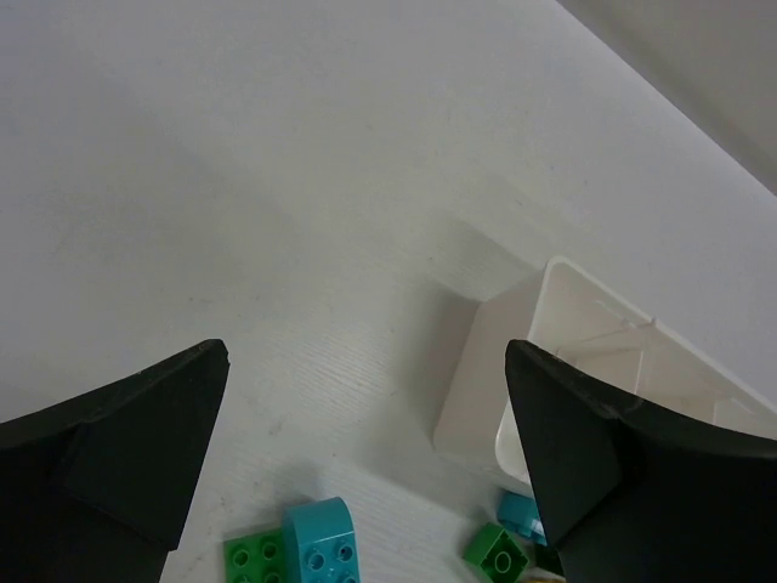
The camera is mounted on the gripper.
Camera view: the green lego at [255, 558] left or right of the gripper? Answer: left
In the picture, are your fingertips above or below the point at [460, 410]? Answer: above
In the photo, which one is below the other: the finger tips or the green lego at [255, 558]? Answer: the green lego at [255, 558]
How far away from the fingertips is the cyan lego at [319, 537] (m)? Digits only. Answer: 0.148
